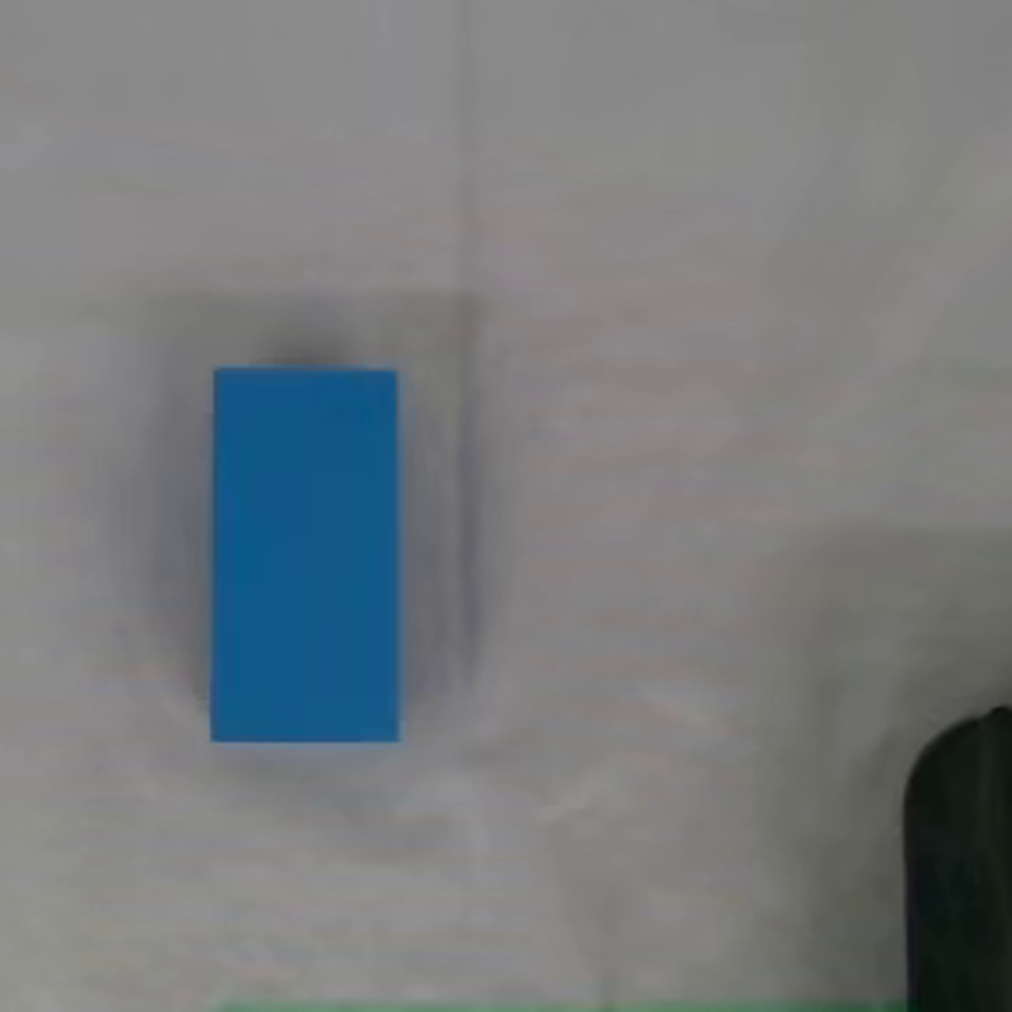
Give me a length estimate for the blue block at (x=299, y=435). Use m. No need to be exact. 0.08 m.
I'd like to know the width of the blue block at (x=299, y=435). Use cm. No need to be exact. 4 cm.
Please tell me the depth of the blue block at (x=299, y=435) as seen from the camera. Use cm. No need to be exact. 29 cm.
